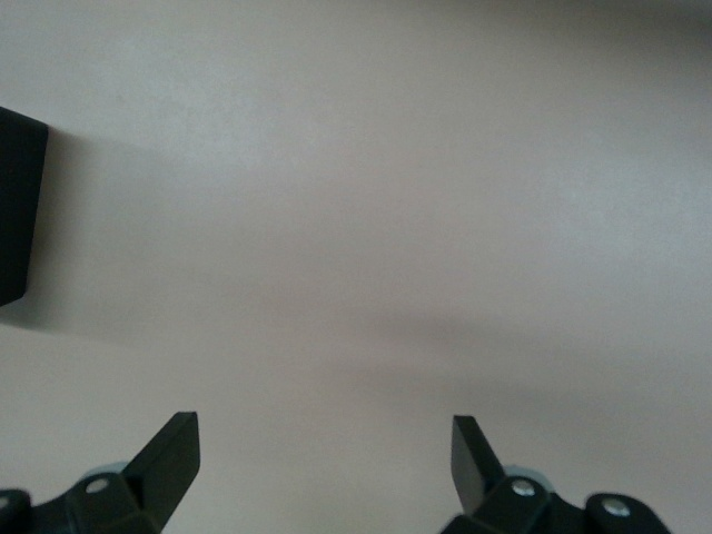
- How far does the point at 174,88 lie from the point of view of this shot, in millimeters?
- Approximately 508 mm.
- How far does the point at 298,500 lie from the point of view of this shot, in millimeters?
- Approximately 582 mm.
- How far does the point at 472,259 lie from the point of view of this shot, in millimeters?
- Approximately 543 mm.
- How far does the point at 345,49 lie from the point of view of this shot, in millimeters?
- Approximately 506 mm.
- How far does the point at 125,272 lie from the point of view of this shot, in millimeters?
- Approximately 536 mm.
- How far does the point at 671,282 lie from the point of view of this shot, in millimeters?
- Approximately 551 mm.
